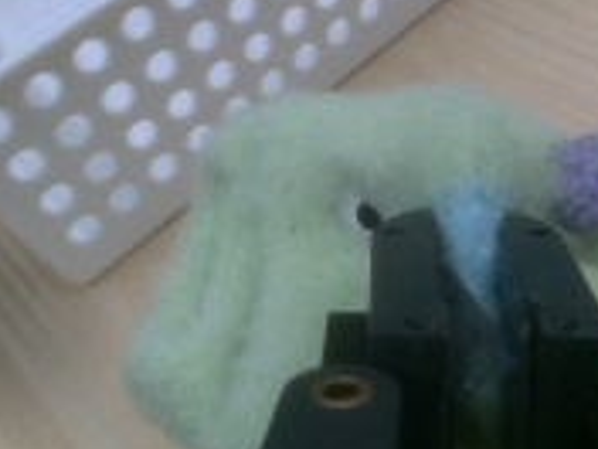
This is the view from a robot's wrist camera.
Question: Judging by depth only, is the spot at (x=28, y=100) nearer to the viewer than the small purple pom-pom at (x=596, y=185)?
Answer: no

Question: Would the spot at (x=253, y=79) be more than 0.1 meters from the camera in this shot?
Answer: yes

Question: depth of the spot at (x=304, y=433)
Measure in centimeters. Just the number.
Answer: 6.5

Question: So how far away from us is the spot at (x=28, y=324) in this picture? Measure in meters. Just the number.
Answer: 0.246

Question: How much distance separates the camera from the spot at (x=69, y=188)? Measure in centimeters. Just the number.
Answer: 21.5

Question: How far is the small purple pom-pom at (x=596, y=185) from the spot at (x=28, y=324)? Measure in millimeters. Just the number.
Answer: 191

